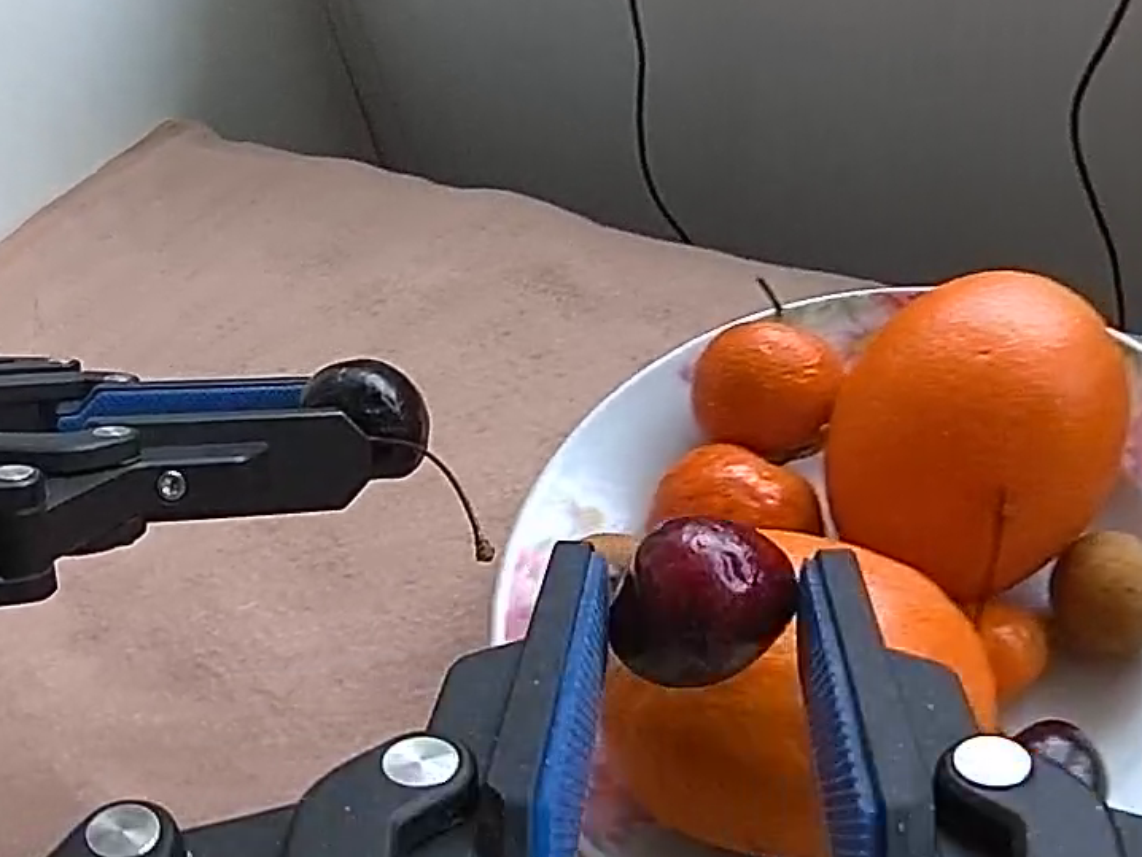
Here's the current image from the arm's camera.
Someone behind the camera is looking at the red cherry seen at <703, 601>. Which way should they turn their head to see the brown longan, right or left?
right

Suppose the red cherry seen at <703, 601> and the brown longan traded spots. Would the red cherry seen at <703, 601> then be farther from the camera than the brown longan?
yes

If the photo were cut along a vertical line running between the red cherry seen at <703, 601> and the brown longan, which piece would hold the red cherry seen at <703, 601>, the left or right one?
left

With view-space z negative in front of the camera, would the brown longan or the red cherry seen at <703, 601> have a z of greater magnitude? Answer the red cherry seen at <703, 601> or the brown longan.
the brown longan

